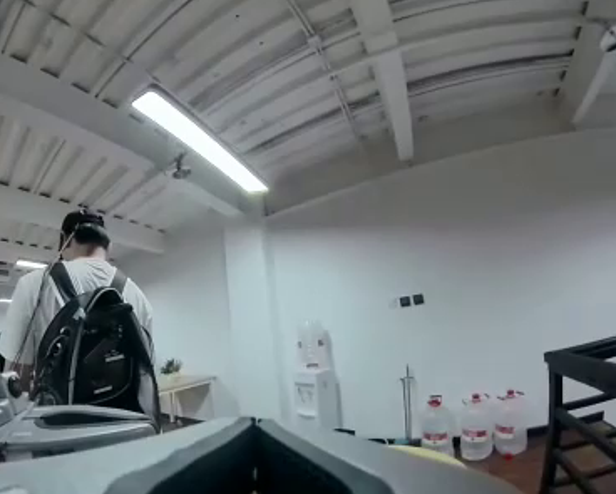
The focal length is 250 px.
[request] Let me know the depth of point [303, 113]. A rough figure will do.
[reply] Point [303, 113] sits about 2.07 meters away.
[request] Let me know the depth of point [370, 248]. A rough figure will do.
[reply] Point [370, 248] sits about 2.39 meters away.
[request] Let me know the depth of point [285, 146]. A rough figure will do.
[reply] Point [285, 146] sits about 2.40 meters away.
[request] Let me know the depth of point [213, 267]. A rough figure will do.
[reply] Point [213, 267] sits about 3.02 meters away.
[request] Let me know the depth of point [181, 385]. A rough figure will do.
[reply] Point [181, 385] sits about 2.16 meters away.
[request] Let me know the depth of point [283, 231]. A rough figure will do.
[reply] Point [283, 231] sits about 2.74 meters away.
